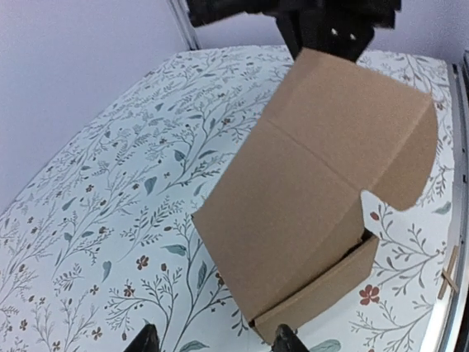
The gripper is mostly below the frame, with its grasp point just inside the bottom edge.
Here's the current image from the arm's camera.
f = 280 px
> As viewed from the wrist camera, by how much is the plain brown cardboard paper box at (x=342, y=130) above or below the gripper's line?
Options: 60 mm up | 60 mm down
60 mm up
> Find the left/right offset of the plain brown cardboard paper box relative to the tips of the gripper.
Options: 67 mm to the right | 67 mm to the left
67 mm to the right
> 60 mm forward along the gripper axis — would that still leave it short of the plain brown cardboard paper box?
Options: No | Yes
Yes
